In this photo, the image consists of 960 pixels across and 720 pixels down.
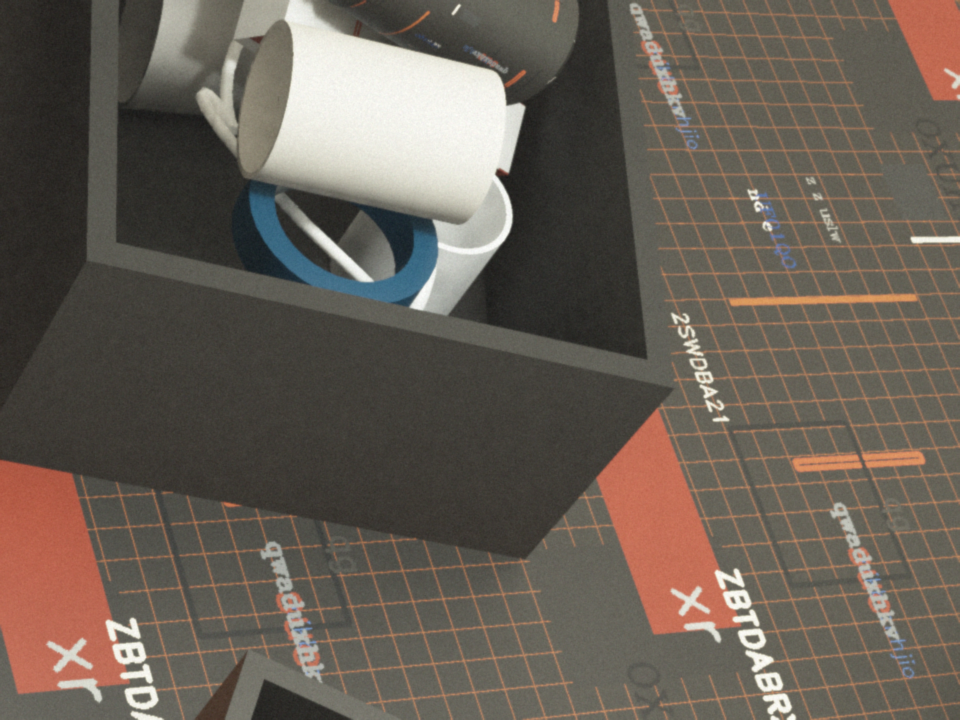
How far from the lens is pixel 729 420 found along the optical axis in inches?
66.93

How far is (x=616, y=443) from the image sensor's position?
1.49 metres

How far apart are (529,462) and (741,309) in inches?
11.56

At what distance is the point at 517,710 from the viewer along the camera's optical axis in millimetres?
1523

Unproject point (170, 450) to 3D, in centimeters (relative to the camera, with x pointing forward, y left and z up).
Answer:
(147.4, 15.3, -4.5)

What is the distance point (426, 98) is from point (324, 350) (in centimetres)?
13.7

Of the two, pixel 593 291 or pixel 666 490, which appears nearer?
pixel 593 291

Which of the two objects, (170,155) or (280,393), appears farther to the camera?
(170,155)

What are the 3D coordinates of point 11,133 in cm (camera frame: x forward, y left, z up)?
(153.5, 24.1, 11.6)

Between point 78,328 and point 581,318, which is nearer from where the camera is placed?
point 78,328

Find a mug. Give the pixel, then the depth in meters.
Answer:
(370, 123), 1.437 meters

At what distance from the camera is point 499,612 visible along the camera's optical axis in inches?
61.14

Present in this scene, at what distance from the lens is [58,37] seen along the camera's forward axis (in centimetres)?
148.1

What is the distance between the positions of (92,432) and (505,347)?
0.21 metres

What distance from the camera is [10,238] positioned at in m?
1.49

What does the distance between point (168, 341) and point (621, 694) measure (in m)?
0.33

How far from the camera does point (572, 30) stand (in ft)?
5.08

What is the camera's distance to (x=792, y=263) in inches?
70.64
